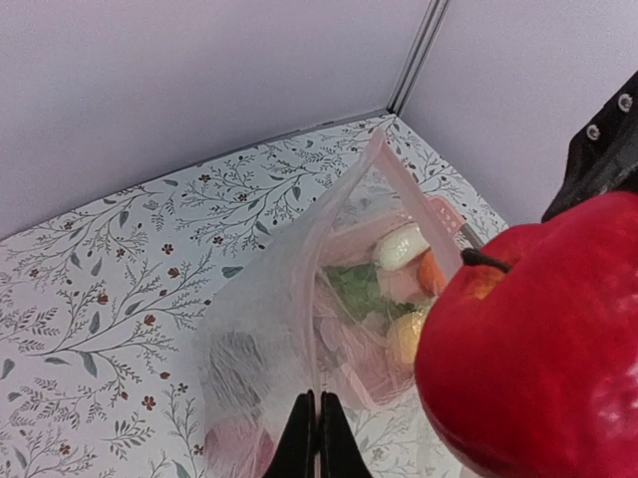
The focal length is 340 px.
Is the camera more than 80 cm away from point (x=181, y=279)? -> No
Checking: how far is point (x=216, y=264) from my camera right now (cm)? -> 45.4 cm
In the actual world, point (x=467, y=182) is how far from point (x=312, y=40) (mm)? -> 440 mm
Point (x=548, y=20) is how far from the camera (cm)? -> 44.3 cm
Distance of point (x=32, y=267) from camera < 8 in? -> No
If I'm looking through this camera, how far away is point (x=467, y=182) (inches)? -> 27.3 in
